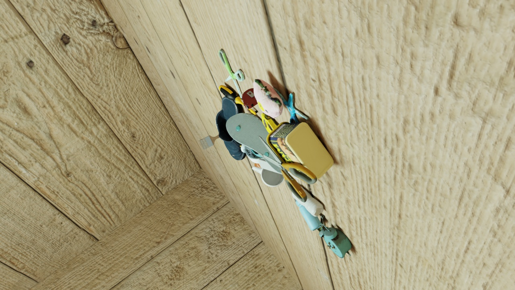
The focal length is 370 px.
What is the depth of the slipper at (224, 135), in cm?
128.3
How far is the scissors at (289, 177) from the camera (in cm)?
90.1
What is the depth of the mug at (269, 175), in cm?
126.1
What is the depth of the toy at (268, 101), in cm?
87.1
